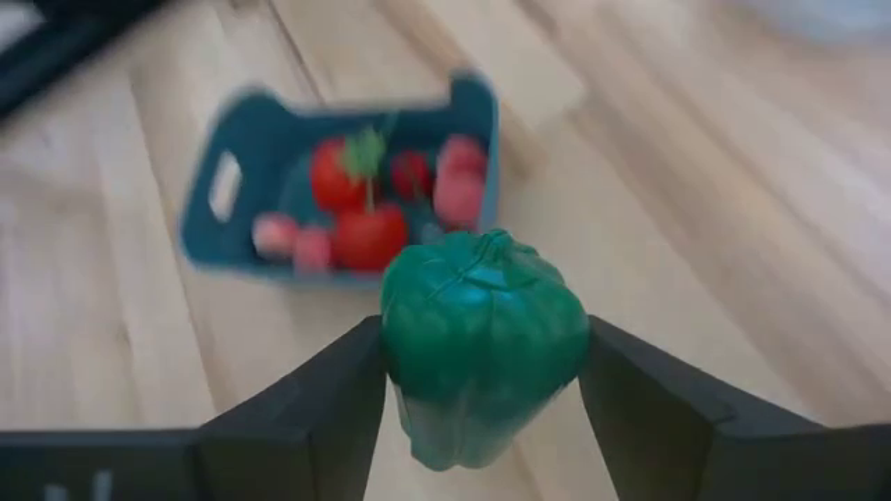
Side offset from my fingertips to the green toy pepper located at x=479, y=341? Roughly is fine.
Left: 3 mm.
